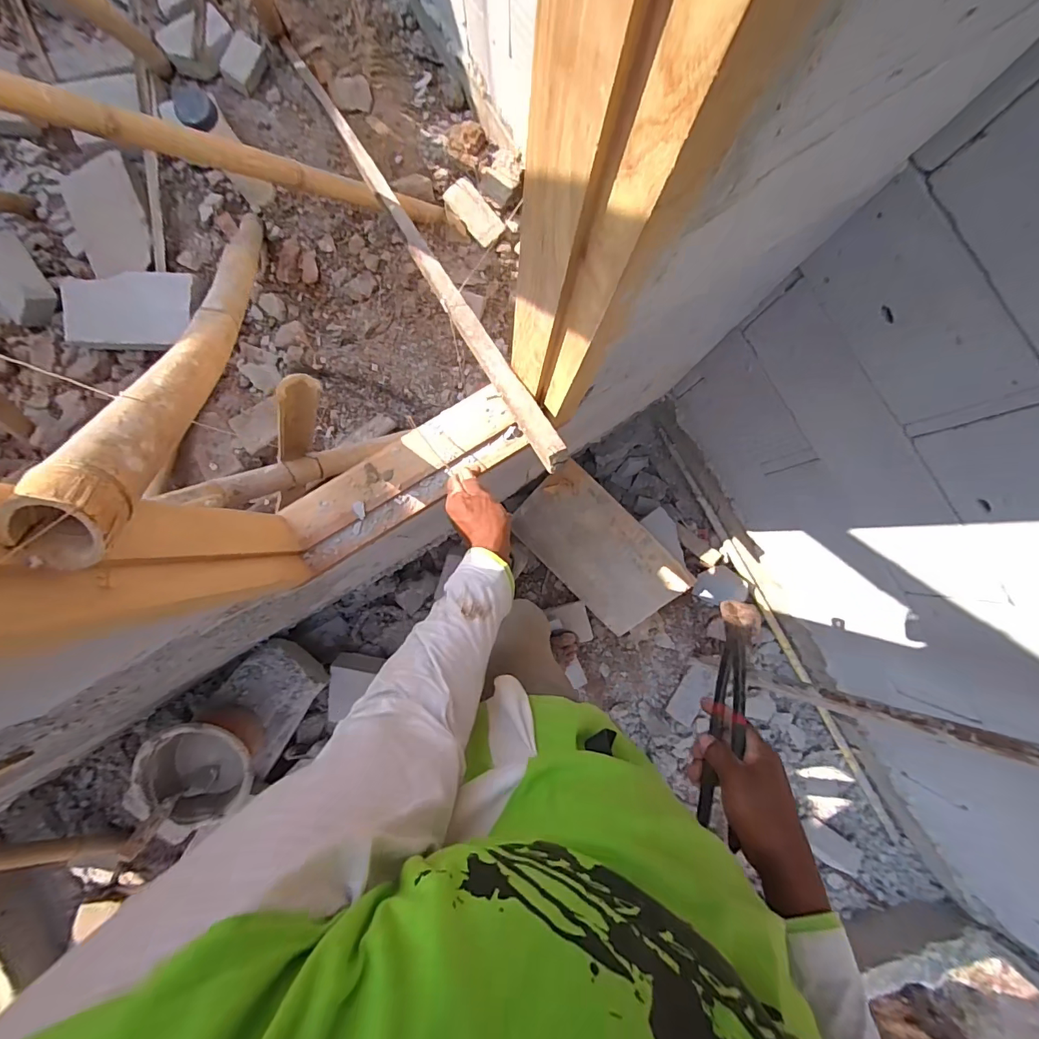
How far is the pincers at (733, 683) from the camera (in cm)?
46.4
